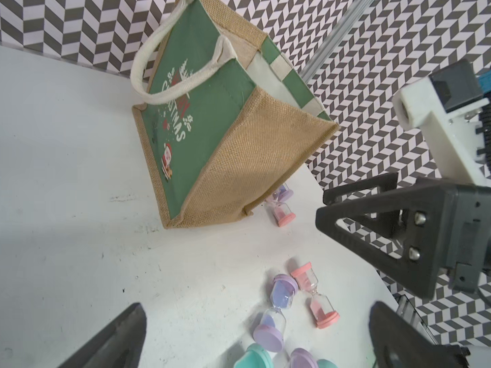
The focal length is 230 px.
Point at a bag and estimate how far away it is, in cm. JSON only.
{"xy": [233, 121], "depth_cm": 24.1}
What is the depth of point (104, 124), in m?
0.375
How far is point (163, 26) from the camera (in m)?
0.299
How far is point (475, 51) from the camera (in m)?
0.520
